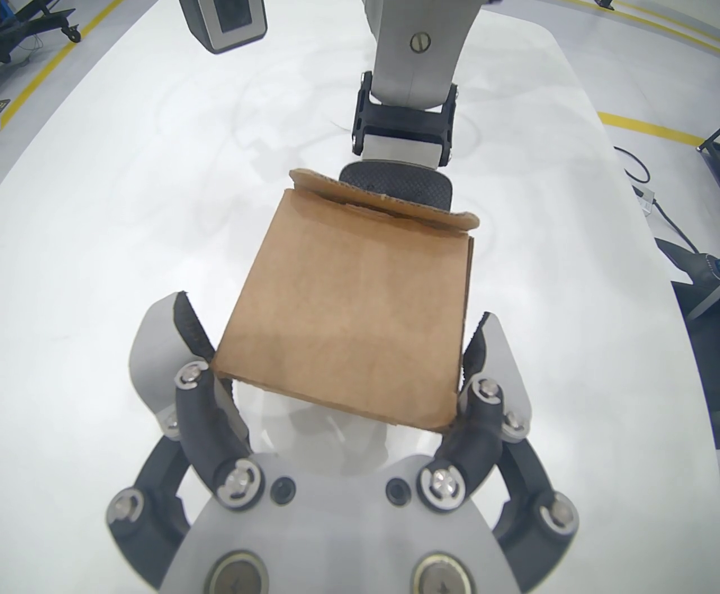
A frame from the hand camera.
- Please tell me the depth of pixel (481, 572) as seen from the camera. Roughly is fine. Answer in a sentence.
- In camera coordinates, pixel (481, 572) has a depth of 45 mm.
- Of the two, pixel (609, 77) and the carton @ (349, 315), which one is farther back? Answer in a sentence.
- Ranking pixel (609, 77) and the carton @ (349, 315) by depth, the farther comes out as pixel (609, 77).
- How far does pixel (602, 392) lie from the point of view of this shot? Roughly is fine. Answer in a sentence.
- The estimated depth of pixel (602, 392) from the camera is 168 mm.
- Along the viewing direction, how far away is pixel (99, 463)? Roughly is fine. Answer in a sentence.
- Measured from the camera, pixel (99, 463) is 135 mm away.
